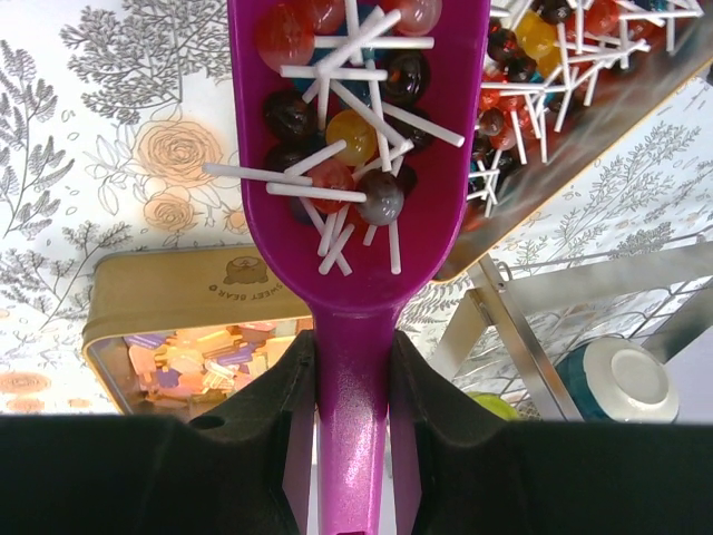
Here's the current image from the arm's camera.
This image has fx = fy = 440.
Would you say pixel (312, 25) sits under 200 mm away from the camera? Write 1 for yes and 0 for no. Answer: 1
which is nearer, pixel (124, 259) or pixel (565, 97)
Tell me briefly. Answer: Pixel (565, 97), it seems.
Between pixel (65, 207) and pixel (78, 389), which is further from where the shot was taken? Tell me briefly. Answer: Pixel (78, 389), I'd say.
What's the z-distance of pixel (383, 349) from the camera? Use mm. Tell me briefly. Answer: About 121 mm from the camera.
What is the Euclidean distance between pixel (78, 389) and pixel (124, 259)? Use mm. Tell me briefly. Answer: Just about 181 mm.
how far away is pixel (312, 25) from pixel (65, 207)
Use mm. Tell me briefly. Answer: About 192 mm, straight-line.
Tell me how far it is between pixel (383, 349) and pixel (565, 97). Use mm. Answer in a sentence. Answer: It's about 174 mm.
